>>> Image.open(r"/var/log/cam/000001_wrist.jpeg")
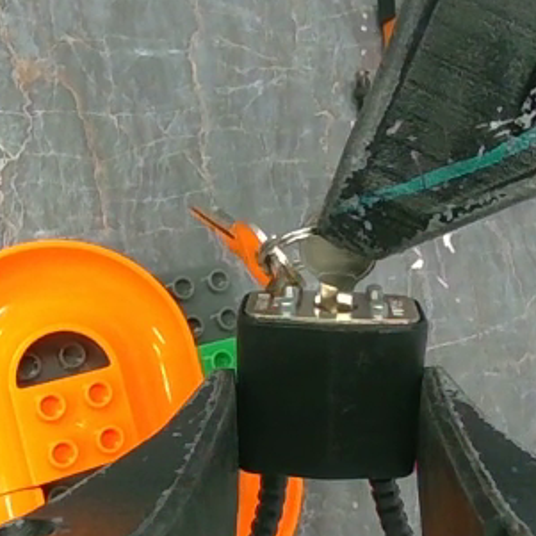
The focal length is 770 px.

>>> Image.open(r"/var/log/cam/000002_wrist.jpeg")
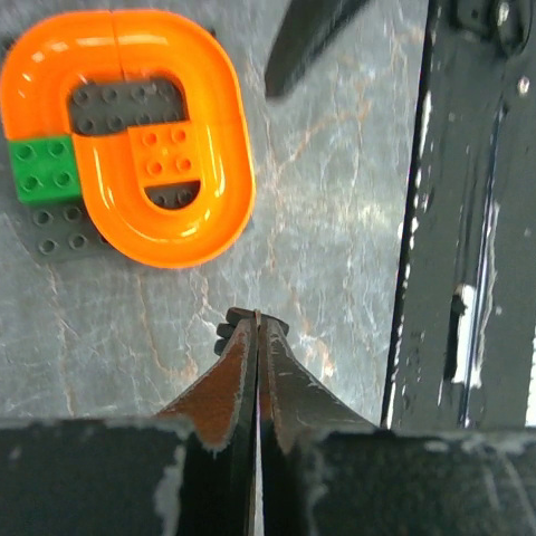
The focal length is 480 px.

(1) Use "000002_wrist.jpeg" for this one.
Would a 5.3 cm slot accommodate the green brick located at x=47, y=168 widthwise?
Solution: Yes
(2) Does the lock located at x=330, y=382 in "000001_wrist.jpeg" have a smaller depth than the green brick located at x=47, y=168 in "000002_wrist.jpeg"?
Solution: Yes
